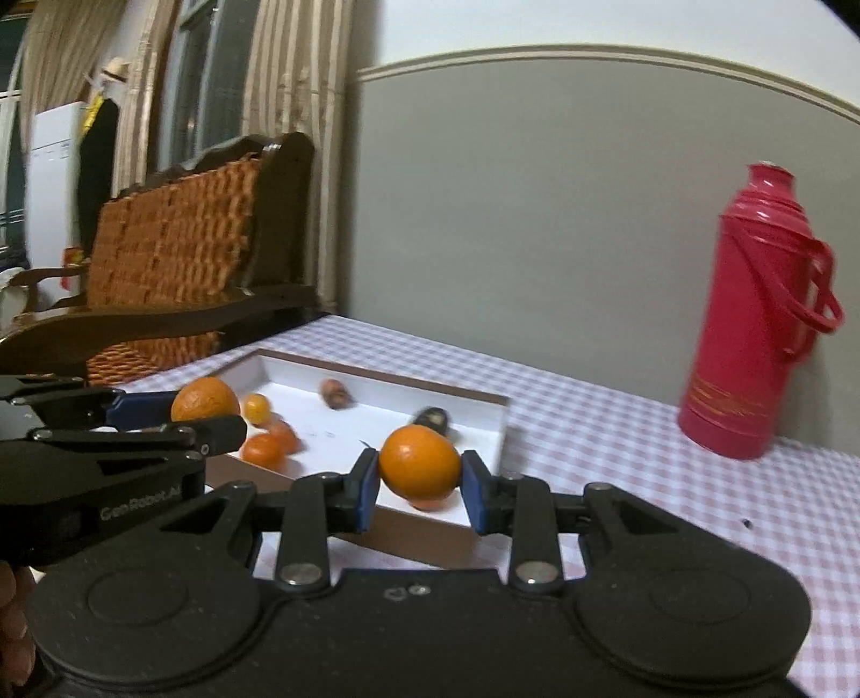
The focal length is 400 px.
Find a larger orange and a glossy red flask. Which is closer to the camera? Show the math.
Larger orange: at (419, 464), depth ≈ 12.9 cm
Glossy red flask: at (762, 323), depth ≈ 32.8 cm
Depths: 12.9 < 32.8
Closer to the camera: larger orange
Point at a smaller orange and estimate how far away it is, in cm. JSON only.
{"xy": [261, 449], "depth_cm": 31.6}
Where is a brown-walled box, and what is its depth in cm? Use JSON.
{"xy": [440, 539], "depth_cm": 24.2}
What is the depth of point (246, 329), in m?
0.71
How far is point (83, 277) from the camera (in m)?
1.57
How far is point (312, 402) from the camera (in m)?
0.46
